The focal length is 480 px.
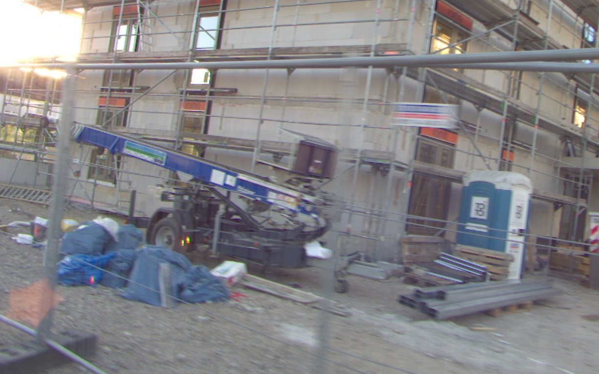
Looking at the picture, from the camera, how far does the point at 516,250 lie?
31.4ft

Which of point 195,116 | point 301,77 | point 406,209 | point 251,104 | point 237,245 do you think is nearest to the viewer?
point 237,245

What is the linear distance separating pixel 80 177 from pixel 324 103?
8.42 metres

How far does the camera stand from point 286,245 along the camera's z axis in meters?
7.39

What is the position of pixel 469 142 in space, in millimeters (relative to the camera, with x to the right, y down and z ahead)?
(4475, -1127, 12274)

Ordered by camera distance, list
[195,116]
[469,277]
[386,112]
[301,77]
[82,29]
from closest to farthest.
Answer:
[469,277]
[386,112]
[301,77]
[195,116]
[82,29]

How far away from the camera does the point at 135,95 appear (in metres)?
15.2

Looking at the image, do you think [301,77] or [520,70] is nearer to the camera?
[520,70]

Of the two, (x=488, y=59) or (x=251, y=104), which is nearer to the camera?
(x=488, y=59)

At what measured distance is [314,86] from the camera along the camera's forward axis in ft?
37.4

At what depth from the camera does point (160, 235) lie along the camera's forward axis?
837 centimetres

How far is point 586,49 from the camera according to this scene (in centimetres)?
127

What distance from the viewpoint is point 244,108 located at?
1269cm

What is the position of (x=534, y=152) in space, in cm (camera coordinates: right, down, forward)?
(727, -101, 1424)

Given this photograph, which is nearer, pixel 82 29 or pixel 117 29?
pixel 117 29

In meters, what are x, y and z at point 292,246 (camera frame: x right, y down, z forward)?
(-0.09, 0.87, 7.38)

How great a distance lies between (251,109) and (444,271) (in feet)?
21.0

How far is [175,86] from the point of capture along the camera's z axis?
14365 mm

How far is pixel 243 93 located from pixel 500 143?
6571mm

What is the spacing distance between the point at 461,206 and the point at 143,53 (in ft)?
31.2

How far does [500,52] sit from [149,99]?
1470 cm

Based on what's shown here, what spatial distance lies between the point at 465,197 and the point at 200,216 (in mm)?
5420

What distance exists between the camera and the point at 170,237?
8327mm
